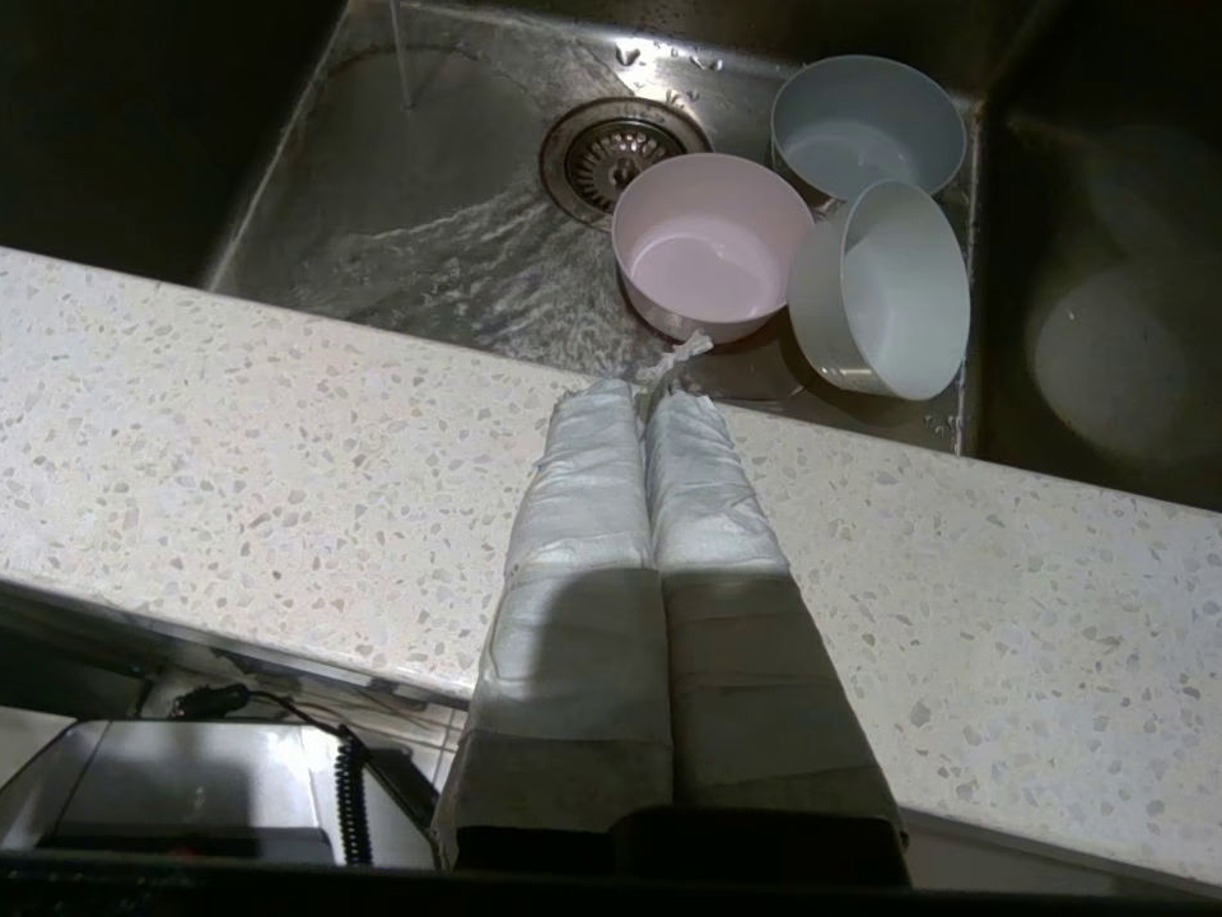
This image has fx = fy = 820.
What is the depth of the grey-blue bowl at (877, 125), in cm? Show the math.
Physical size ≈ 11.4 cm
Edges: (772, 132), (961, 120)
Size in pixels = √((961 - 772)² + (132 - 120)²) = 189 px
Depth = focal length · physical size / size in pixels = 820 · 11.4 / 189 = 49.5 cm
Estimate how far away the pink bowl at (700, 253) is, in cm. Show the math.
Physical size ≈ 11.2 cm
Edges: (671, 334), (735, 157)
Size in pixels = √((735 - 671)² + (334 - 157)²) = 188 px
Depth = focal length · physical size / size in pixels = 820 · 11.2 / 188 = 48.9 cm
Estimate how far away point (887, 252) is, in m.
0.450
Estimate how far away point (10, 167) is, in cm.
35.6
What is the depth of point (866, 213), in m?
0.434
